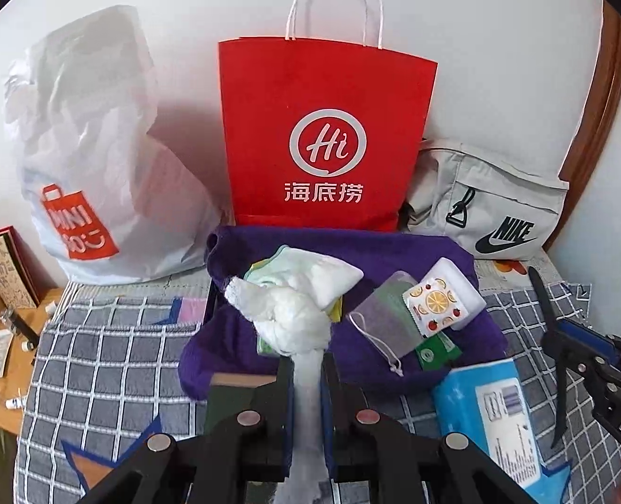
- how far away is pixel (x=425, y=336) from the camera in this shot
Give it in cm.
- It's 30.2 centimetres away.
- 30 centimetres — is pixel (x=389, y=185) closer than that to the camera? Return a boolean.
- false
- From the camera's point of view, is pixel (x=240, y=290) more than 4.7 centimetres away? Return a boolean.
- true
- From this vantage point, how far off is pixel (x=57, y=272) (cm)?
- Somewhere near 50.1 centimetres.
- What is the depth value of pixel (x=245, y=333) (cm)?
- 29.7 centimetres or so.
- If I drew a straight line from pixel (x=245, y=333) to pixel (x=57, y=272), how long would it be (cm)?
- Around 58.3 centimetres.
